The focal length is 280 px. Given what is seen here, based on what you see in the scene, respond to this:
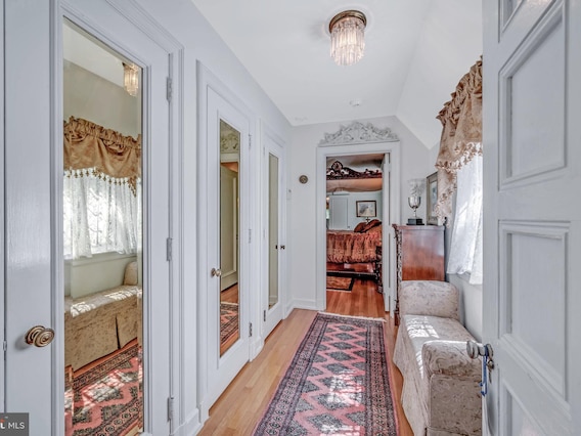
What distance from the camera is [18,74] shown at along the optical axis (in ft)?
2.73

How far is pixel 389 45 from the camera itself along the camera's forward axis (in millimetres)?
2130

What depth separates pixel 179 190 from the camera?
1563 millimetres

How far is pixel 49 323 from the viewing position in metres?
0.92

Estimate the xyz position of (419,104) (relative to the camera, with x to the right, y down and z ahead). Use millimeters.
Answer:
(1293, -1134, 2853)

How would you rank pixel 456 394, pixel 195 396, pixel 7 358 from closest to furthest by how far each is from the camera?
pixel 7 358 < pixel 456 394 < pixel 195 396

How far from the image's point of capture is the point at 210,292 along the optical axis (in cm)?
191

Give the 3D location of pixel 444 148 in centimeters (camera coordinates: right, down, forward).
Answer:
(113, -51, 210)

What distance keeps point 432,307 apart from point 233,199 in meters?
1.89

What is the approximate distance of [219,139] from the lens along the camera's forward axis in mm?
2045

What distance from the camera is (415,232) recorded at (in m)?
2.93

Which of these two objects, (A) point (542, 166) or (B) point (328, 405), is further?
(B) point (328, 405)

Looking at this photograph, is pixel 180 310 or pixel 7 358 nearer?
pixel 7 358

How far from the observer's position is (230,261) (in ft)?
7.35

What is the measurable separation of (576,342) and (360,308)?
3.65 metres

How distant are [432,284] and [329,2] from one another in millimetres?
2262

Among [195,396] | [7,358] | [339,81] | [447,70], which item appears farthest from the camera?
[339,81]

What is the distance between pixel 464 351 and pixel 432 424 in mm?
407

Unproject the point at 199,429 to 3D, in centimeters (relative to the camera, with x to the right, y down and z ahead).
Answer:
(-55, 128, 170)

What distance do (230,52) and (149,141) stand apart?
1.24 meters

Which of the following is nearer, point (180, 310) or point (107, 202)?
point (107, 202)

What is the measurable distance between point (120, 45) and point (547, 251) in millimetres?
1623

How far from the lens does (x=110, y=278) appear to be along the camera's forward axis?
3.99 ft
